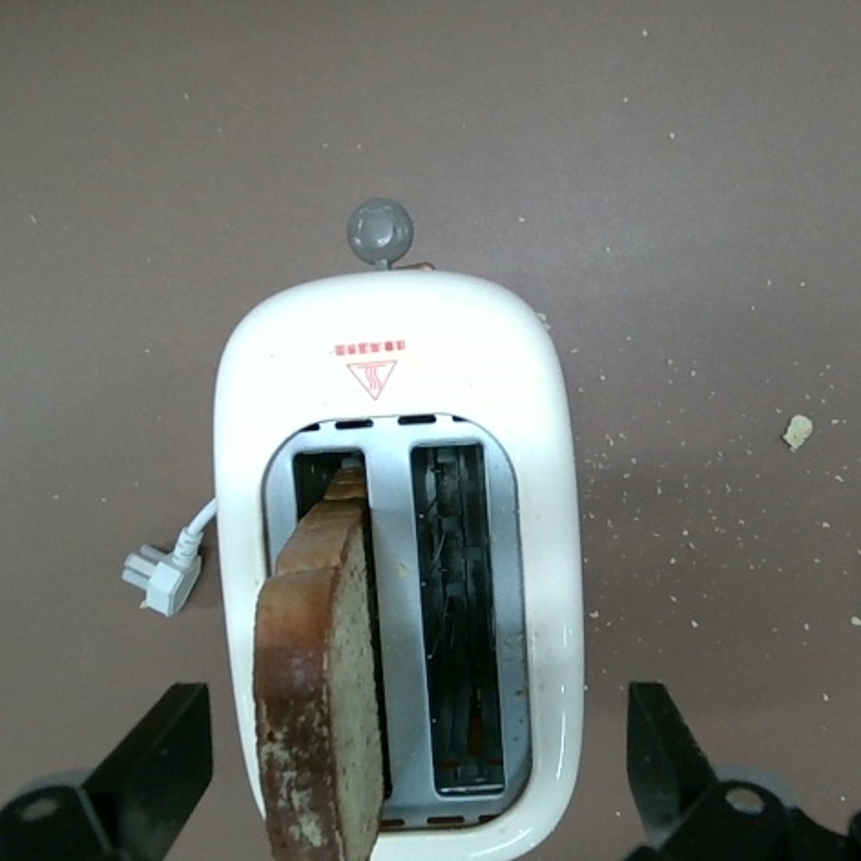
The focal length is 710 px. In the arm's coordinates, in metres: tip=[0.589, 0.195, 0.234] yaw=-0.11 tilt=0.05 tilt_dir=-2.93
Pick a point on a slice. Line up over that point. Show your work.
Slice: pixel (316, 688)
Where the gripper would land: (451, 569)
Offset right in the picture: about -0.027 m
Offset up in the picture: about -0.003 m
Picture right, in the arm's axes = (cos(yaw), sin(yaw)) = (cos(-0.11), sin(-0.11)) = (0.994, -0.110)
Picture up, in the arm's axes = (-sin(yaw), cos(yaw)) = (0.110, 0.994)
Move = offset right * picture right + offset up * picture up = -0.027 * (0.994, -0.110) + (-0.003) * (0.110, 0.994) = (-0.027, 0.000) m
New position = tip + move = (0.589, 0.195) + (-0.027, 0.000) = (0.562, 0.195) m
Distance to move = sqrt((-0.027)^2 + 0.000^2) = 0.027 m
Already lined up (within 0.02 m)? 0.027 >= 0.02, so no
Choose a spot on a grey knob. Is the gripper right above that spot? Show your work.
Grey knob: pixel (380, 230)
Where the gripper would land: (451, 569)
Offset right in the picture: about -0.023 m
Offset up in the picture: about 0.124 m
Picture right, in the arm's axes = (cos(yaw), sin(yaw)) = (cos(-0.11), sin(-0.11)) = (0.994, -0.110)
Picture up, in the arm's axes = (-sin(yaw), cos(yaw)) = (0.110, 0.994)
Move = offset right * picture right + offset up * picture up = -0.023 * (0.994, -0.110) + 0.124 * (0.110, 0.994) = (-0.009, 0.126) m
New position = tip + move = (0.589, 0.195) + (-0.009, 0.126) = (0.580, 0.321) m
Distance to move = sqrt((-0.009)^2 + 0.126^2) = 0.126 m
Lined up (within 0.02 m)? 0.126 >= 0.02, so no
